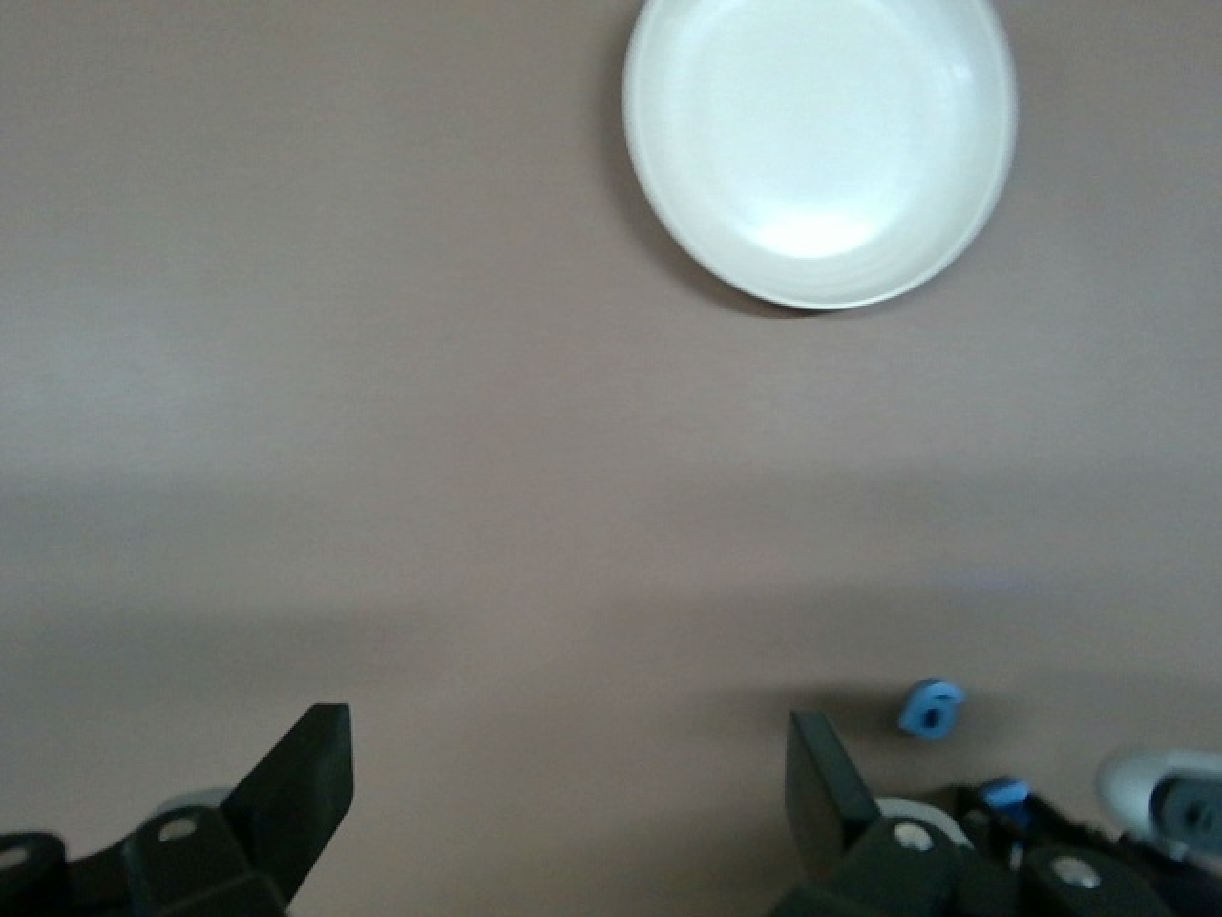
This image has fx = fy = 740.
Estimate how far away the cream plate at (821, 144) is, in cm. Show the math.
Physical size ≈ 19.9 cm
Edges: (631, 154), (1011, 154)
Apparent size = 1011 - 631 = 380 px
Depth = focal length * physical size / apparent size = 740 * 19.9 / 380 = 38.8 cm
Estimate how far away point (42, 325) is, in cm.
35.2
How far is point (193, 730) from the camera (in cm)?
36.7
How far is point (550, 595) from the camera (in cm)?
38.6
